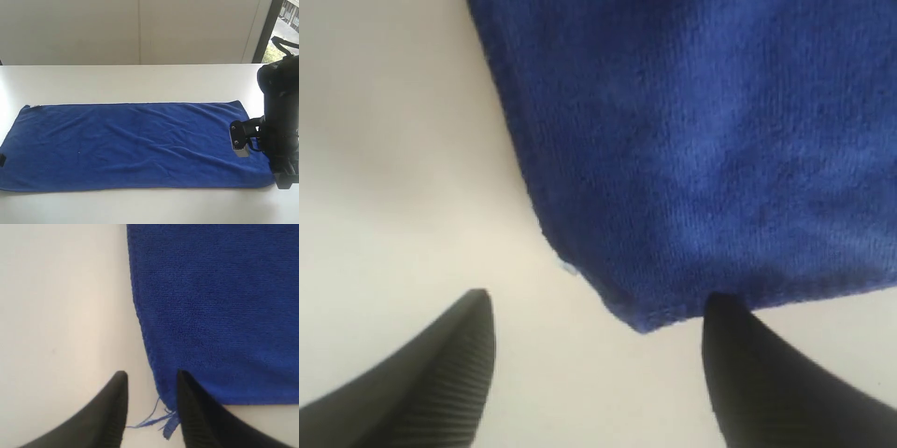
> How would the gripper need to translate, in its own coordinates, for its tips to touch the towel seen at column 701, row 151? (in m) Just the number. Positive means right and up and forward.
[0.02, 0.05, 0.00]
